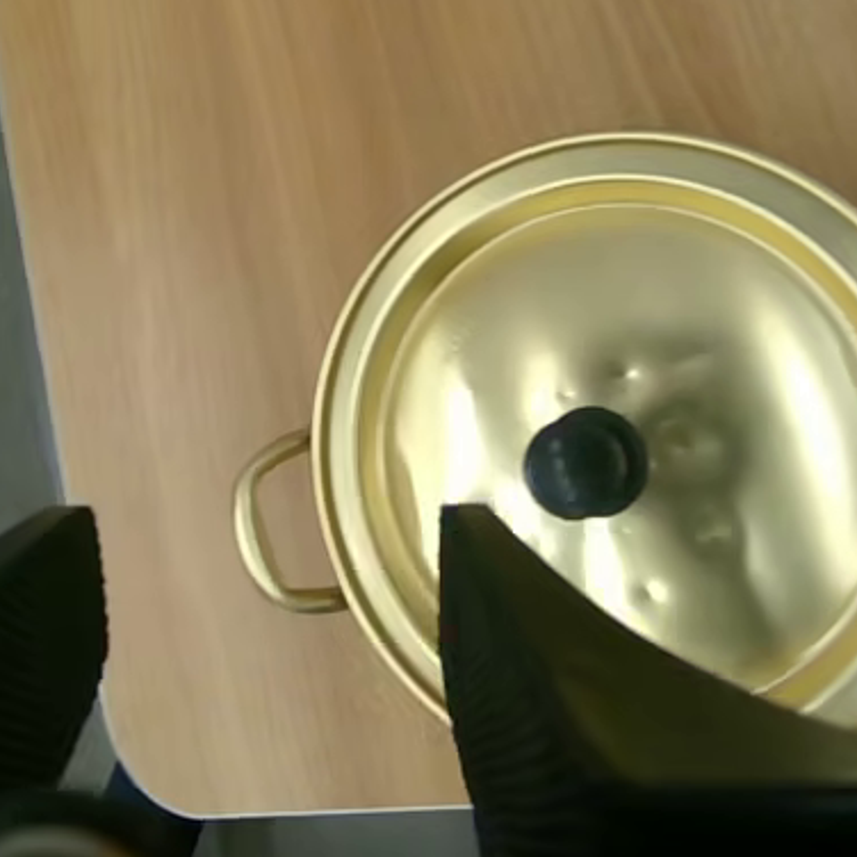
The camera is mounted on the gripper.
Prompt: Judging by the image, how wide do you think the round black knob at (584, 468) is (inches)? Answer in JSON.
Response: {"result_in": 1.1}

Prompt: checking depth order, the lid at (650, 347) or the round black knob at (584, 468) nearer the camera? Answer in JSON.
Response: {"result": "round black knob"}

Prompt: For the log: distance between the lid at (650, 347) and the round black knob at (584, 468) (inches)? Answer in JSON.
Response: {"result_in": 2.1}

